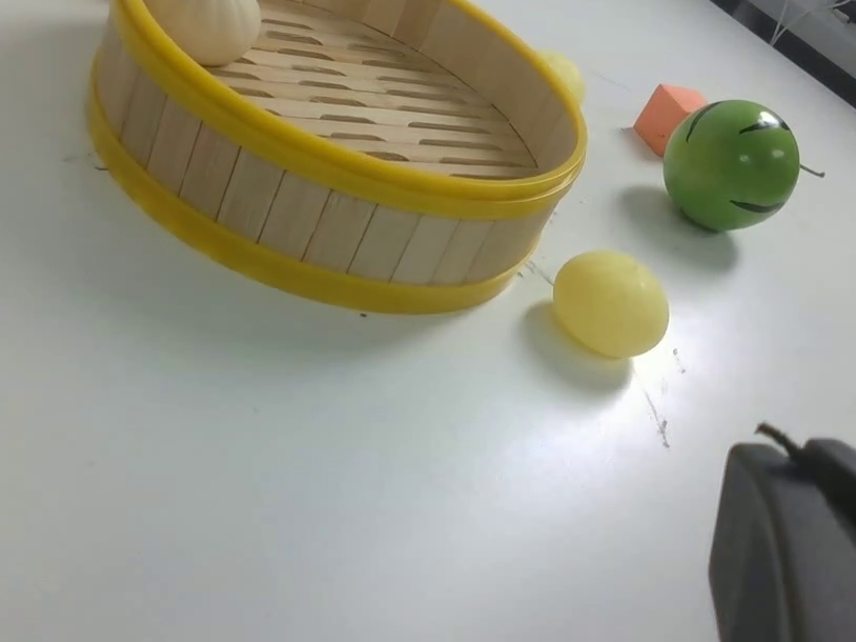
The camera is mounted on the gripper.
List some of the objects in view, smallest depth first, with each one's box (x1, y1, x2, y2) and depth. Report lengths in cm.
1. yellow ball: [553, 250, 669, 359]; 41.9 cm
2. green watermelon ball: [664, 100, 800, 230]; 53.5 cm
3. yellow ball: [539, 51, 586, 104]; 59.9 cm
4. orange block: [633, 84, 707, 157]; 63.9 cm

